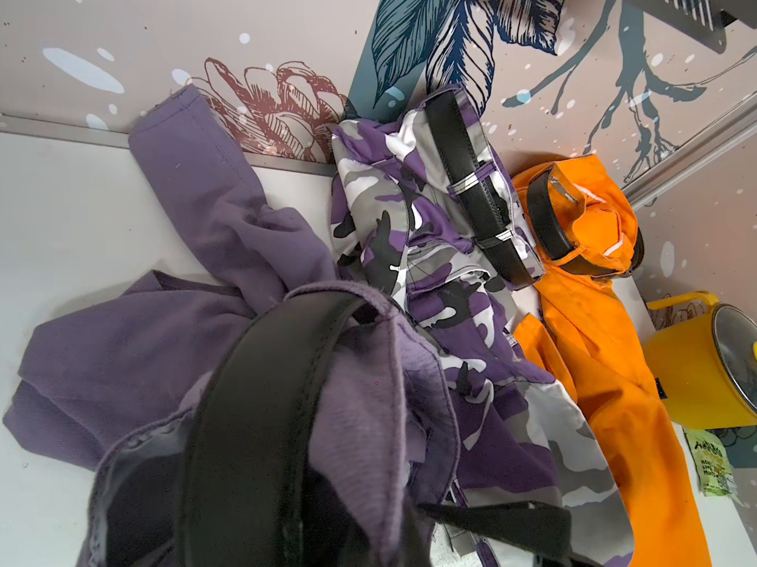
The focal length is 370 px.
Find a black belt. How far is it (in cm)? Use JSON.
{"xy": [467, 175], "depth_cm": 40.3}
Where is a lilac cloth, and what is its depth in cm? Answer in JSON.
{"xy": [117, 364], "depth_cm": 31.3}
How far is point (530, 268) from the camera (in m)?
0.484
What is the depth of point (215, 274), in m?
0.390
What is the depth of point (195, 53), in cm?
39.1
